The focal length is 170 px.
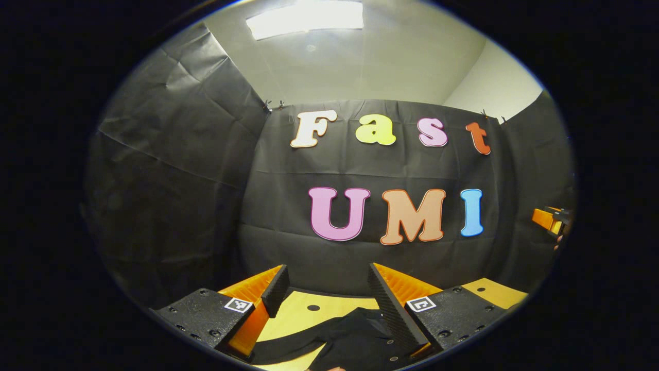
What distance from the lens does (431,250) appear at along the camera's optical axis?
0.607 metres

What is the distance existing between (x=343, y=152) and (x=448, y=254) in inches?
32.17

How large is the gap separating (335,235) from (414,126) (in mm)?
806

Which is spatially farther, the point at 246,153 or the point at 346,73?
the point at 346,73

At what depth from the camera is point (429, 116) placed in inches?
30.94

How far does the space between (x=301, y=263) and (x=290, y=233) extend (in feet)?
0.598

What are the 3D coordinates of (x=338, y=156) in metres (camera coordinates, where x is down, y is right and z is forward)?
(-0.183, 0.050, 0.852)

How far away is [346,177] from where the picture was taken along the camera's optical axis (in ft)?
2.634

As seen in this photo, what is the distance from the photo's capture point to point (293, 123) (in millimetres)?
1018

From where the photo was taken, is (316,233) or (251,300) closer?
(251,300)

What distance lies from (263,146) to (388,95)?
1.860m

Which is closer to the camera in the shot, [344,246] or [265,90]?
[344,246]

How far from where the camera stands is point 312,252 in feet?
2.357

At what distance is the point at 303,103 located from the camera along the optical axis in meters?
1.083

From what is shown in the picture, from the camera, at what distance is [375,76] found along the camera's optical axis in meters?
1.528

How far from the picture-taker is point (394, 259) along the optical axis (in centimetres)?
63.8

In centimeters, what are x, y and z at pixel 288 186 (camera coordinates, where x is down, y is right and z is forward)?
(-0.6, -22.2, 86.2)

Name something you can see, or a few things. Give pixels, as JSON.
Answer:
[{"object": "table", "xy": [296, 317]}, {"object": "ceiling light panel", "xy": [306, 15]}, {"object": "black garment", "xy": [355, 340]}]
